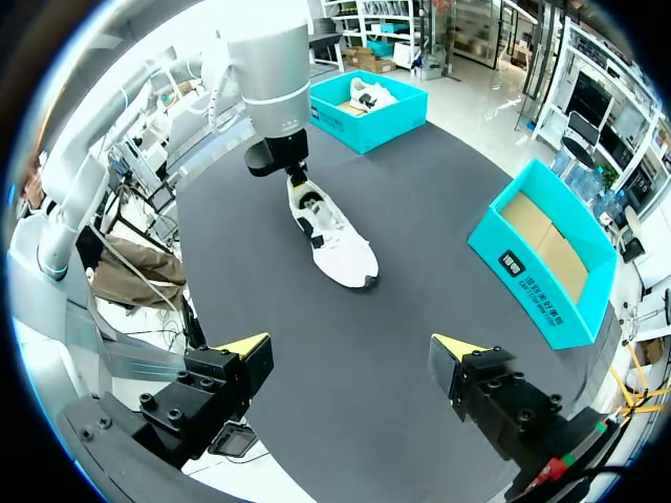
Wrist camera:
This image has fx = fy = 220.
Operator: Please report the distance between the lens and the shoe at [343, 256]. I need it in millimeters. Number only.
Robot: 445
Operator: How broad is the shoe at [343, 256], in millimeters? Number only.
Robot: 99
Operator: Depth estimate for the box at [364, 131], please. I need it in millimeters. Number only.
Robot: 551
